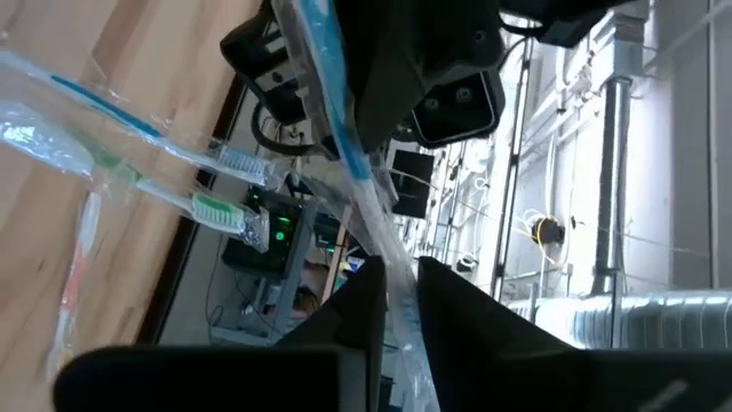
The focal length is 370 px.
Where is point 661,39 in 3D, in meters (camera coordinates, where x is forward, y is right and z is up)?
(3.242, 2.598, 1.474)

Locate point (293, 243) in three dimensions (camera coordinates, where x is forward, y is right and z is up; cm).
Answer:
(272.1, -53.3, -26.4)

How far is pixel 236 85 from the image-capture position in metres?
0.557

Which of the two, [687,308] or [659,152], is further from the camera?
[659,152]

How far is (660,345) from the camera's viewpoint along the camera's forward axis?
86.12 inches

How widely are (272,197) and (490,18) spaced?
2.895 m

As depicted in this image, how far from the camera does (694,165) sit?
2.652 m

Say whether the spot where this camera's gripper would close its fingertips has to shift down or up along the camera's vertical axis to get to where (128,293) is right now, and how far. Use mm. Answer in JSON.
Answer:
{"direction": "down", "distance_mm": 79}

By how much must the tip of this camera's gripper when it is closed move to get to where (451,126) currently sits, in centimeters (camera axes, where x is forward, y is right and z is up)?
(10.6, 3.9, 6.5)

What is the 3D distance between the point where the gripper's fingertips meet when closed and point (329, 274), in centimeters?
274.9

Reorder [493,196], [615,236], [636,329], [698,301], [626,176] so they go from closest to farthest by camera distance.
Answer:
[698,301] → [636,329] → [615,236] → [626,176] → [493,196]

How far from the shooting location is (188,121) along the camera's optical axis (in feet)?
1.515

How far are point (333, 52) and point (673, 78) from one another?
3.980 m

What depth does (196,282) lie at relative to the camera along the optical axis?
232.8cm

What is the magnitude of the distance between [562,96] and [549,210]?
125.3 centimetres

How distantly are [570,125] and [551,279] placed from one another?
1653mm

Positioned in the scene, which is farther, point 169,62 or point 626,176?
point 626,176

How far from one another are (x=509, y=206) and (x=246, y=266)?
2.962 metres

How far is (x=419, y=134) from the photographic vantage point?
0.230m

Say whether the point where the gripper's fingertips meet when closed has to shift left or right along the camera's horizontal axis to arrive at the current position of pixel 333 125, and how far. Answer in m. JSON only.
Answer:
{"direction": "left", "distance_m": 0.020}

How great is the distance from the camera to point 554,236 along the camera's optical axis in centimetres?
366.9

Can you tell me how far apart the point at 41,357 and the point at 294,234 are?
2.441 meters

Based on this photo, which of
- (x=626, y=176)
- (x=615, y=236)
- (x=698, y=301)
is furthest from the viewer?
(x=626, y=176)

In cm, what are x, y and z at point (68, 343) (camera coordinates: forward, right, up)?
(34.5, -27.9, -12.8)

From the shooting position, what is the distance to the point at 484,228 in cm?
447.5

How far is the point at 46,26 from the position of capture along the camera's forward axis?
10.31 inches

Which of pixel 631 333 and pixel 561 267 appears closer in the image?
pixel 631 333
